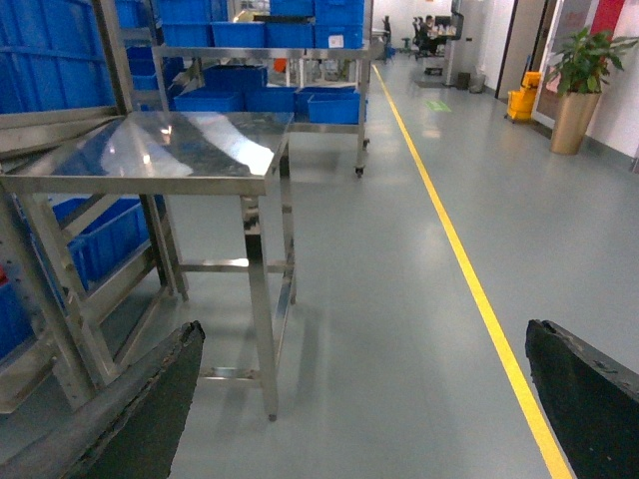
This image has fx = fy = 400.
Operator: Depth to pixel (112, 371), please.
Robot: 1.136 m.
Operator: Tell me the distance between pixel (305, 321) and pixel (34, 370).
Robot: 0.896 m.
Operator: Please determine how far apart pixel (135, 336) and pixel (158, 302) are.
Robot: 0.205 m.
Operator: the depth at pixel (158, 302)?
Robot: 1.607 m.
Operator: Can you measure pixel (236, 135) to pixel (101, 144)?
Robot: 0.338 m.
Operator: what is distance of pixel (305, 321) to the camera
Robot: 1.619 m.
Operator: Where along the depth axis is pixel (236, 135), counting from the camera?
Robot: 1.096 m.
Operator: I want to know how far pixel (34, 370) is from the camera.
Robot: 0.988 m.
